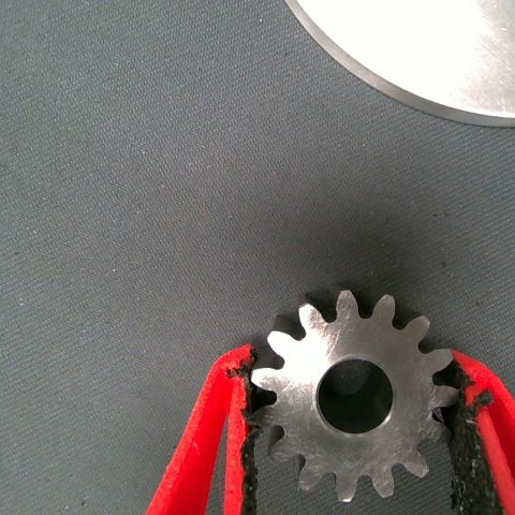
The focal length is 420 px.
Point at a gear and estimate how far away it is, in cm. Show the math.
Pixel: (351, 431)
Endpoints: (342, 291), (365, 474)
Span in the image = √((365 - 342)² + (474 - 291)²) = 184 px
Actual span ≈ 3.5 cm
Depth = focal length × actual span / span in the image = 420 × 3.5 / 184 = 8.0 cm
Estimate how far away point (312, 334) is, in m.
0.083
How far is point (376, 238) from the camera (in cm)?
10.3
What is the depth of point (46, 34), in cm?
10.1
